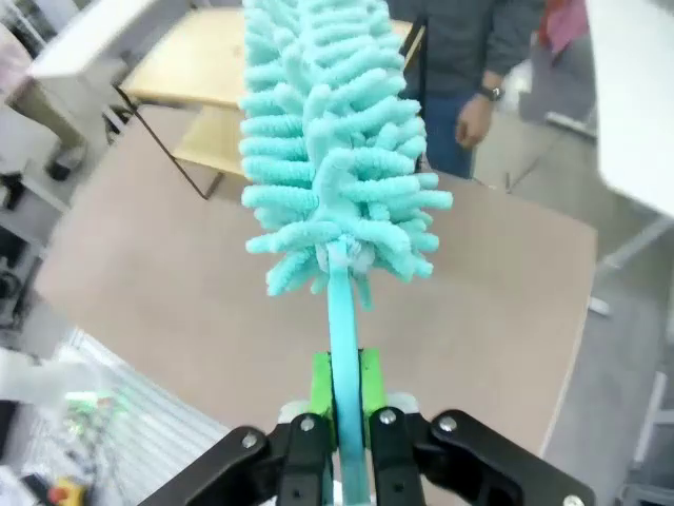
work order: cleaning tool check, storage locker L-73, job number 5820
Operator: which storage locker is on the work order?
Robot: locker L-73
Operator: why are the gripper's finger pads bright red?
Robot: they're actually bright green
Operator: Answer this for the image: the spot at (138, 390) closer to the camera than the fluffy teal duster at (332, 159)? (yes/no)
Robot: No.
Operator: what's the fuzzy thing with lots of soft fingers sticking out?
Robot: a duster
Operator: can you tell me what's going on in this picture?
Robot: a black gripper with green pads is holding a fluffy teal duster upright in a room with tables, and a person is standing in the background.
